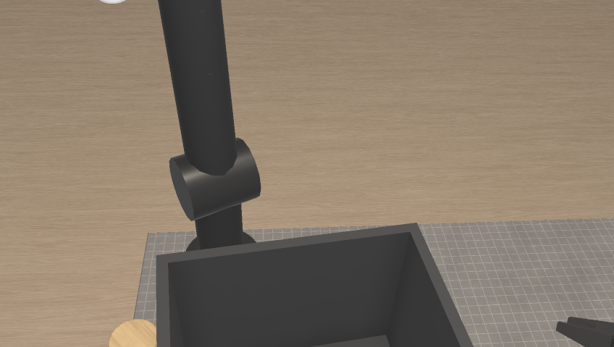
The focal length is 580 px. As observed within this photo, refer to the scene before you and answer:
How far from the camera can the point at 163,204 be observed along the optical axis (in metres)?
2.250

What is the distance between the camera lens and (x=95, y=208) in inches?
87.39

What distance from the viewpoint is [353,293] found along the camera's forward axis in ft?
2.391

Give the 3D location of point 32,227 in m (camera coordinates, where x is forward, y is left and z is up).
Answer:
(2.137, 1.019, -0.200)

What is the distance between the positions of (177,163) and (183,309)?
0.179 m

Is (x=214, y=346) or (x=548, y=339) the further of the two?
(x=548, y=339)

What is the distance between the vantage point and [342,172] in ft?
7.961

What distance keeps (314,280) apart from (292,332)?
0.109m

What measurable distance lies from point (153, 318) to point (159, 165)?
1.657 metres

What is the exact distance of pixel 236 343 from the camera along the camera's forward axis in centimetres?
75.2

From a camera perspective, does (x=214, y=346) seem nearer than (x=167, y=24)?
No

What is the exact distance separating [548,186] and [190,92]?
2.098 m

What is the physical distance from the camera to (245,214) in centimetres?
222.7

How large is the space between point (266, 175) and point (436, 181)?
27.97 inches

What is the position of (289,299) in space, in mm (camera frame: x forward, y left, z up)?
(711, 21, -156)

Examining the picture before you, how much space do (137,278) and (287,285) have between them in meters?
1.427

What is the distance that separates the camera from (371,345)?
80.0 cm

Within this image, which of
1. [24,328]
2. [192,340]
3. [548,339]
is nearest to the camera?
[192,340]

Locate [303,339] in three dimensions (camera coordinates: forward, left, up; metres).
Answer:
(0.779, 0.004, -0.225)

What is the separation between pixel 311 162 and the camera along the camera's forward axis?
246.7 centimetres

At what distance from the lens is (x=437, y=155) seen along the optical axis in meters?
2.534

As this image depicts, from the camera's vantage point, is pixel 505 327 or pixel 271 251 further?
pixel 505 327

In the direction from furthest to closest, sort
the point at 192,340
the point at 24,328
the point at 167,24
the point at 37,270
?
the point at 37,270, the point at 24,328, the point at 192,340, the point at 167,24
